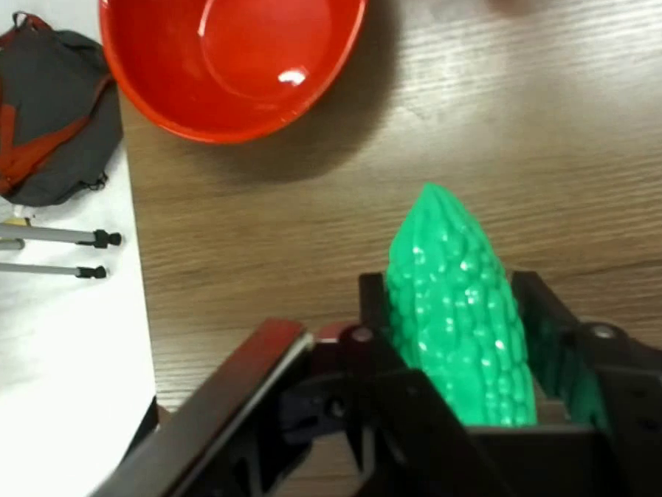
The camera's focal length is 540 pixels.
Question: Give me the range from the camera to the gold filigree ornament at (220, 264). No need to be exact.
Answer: Not in frame.

Question: What distance separates the point at (295, 425) from the camera? No need to be exact.
Answer: Roughly 12 cm.

Question: Is a bowl visible? Write 1 for yes and 0 for no.
Answer: 1

Question: Tell me by how much the point at (81, 32) is farther from the camera than the point at (272, 343). No need to be exact.
Answer: Roughly 111 cm.

